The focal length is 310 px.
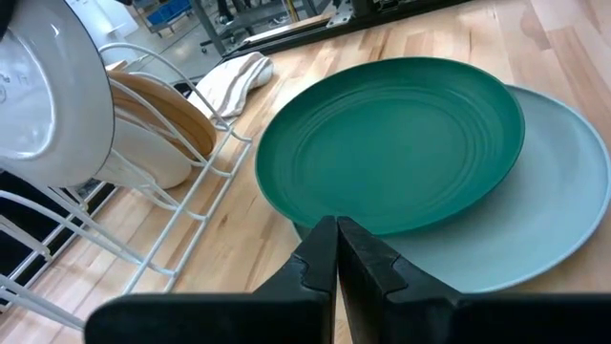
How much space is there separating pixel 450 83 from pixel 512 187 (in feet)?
0.451

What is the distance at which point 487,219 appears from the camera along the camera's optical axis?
0.788ft

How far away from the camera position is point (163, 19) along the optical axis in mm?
5488

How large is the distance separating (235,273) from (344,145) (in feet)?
0.588

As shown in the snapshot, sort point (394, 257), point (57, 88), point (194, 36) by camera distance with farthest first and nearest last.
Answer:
point (194, 36) → point (57, 88) → point (394, 257)

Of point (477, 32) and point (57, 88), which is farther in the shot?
point (477, 32)

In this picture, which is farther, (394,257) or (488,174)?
(488,174)

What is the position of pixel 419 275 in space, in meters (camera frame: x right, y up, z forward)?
(0.023, -0.021, 0.064)

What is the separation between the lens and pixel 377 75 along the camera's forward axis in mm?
389

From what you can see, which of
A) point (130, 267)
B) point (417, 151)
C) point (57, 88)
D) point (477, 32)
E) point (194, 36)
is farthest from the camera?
point (194, 36)

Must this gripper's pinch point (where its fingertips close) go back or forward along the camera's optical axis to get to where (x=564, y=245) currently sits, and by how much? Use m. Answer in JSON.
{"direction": "forward", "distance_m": 0.090}

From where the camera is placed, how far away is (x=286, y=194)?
318 mm

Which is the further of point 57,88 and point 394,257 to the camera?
point 57,88

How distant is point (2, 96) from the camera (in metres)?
0.249

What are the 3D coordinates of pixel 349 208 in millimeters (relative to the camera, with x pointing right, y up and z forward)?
(39, -32, 289)

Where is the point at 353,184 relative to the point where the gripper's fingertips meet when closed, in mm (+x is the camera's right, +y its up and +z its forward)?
(36, 9, 201)

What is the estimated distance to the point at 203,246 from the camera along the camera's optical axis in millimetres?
344

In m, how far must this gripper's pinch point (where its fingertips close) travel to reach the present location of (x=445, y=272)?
0.154

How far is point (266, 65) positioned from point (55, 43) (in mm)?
412

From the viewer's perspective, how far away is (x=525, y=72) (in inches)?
13.84

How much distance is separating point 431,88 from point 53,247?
567 millimetres

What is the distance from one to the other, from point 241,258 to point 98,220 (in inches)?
11.74

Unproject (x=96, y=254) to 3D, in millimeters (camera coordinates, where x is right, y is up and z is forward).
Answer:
(-282, -106, 408)

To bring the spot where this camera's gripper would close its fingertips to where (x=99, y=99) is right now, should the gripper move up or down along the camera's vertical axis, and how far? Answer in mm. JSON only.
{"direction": "up", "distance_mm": 80}

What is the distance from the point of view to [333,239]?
3.30 inches

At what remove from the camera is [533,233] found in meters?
0.220

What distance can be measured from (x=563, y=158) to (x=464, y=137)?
7.8cm
